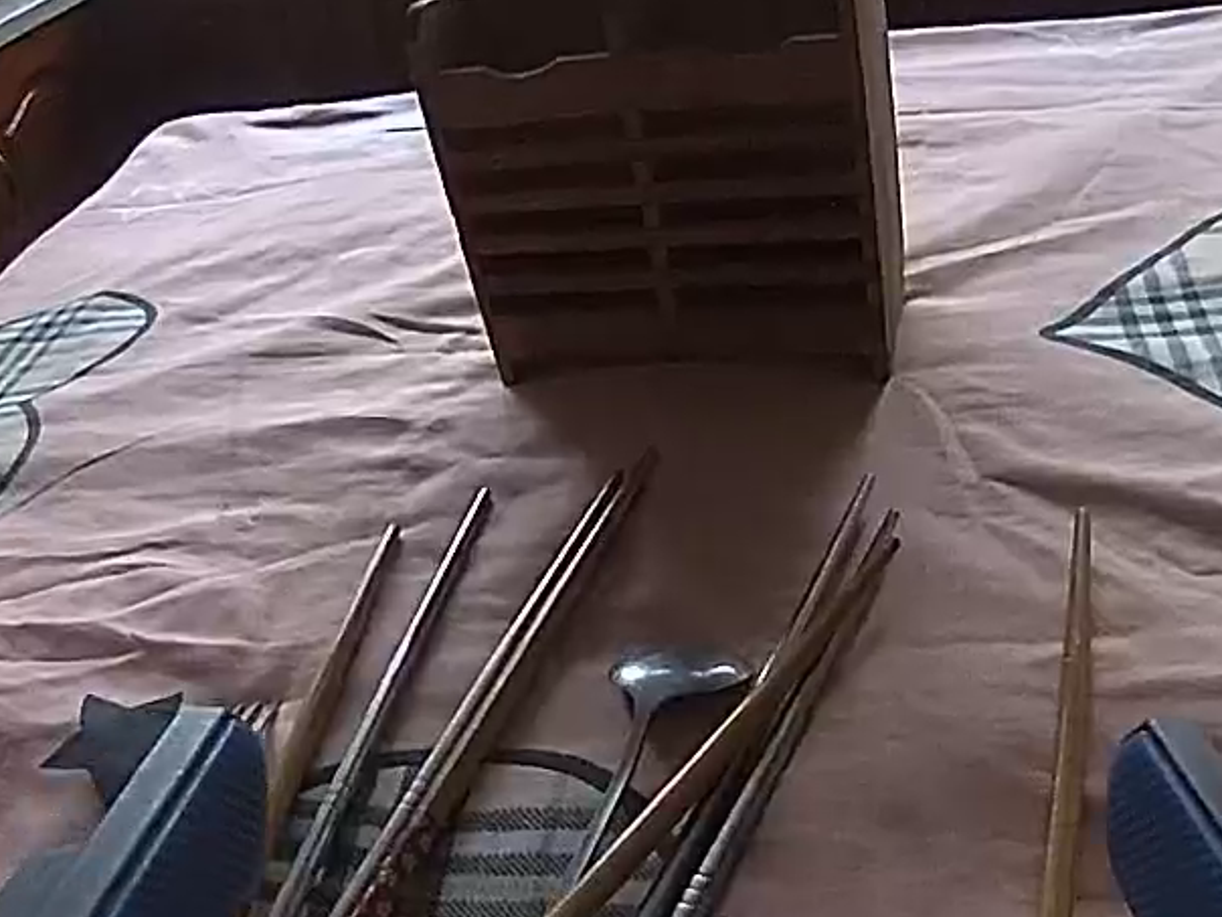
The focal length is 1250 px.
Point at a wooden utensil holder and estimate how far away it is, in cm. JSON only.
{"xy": [680, 140], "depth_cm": 38.4}
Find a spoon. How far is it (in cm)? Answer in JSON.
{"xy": [670, 681], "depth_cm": 29.6}
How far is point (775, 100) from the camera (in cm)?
36.9
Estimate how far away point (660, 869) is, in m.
0.25
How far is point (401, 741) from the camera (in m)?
0.30
